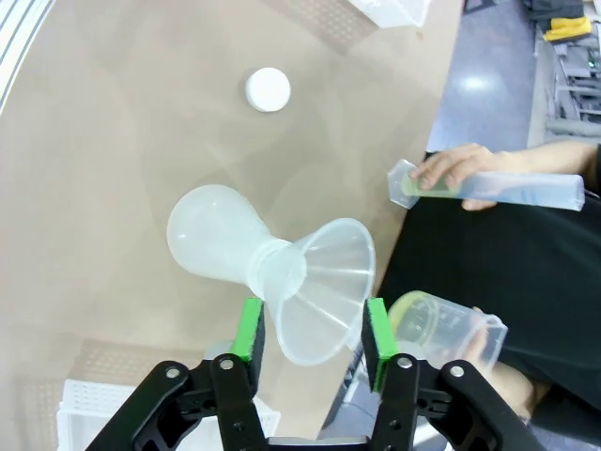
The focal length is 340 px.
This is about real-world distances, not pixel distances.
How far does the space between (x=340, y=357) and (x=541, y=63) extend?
4.595 metres

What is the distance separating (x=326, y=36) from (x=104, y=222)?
36.5 cm

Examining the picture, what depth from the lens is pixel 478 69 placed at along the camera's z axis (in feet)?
7.464

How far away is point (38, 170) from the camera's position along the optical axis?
0.862 ft

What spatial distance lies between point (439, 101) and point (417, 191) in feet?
0.878

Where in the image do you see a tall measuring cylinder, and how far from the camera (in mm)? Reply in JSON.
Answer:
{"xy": [507, 191], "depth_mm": 316}

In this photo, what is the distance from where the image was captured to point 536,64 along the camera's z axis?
120.47 inches

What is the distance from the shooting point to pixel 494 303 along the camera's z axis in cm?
43.5

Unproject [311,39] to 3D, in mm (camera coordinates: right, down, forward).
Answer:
(13, -252, 400)

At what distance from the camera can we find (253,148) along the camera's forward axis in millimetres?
392

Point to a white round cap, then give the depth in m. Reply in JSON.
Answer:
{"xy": [268, 89], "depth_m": 0.372}

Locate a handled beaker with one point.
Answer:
(450, 329)

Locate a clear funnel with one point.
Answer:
[324,287]

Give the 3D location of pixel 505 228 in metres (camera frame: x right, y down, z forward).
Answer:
(0.307, -0.003, 0.447)

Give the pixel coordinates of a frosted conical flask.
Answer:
(211, 236)

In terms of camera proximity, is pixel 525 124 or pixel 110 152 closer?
pixel 110 152

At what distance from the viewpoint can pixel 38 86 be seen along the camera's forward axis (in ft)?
0.793

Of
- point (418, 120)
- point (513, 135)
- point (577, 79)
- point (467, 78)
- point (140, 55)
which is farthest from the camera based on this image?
point (577, 79)

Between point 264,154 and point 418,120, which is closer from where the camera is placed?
point 264,154

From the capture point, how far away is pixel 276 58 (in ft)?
1.250

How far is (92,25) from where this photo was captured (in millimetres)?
256

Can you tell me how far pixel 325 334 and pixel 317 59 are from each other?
35.1cm
